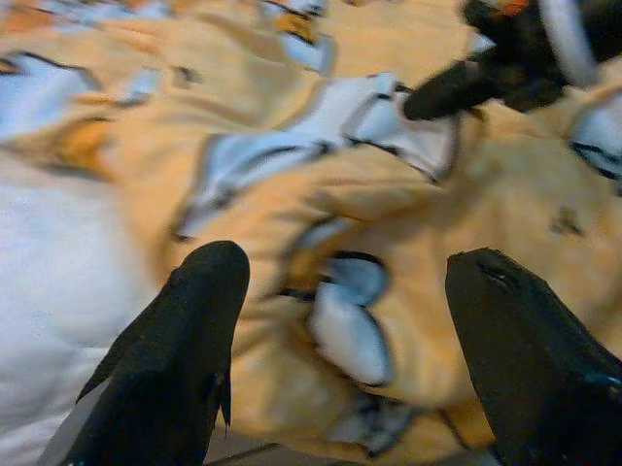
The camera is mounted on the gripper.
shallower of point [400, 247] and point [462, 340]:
point [462, 340]
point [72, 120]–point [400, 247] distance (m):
0.322
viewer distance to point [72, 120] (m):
0.368
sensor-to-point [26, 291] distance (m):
0.316
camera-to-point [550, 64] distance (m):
0.210
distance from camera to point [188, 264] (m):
0.088
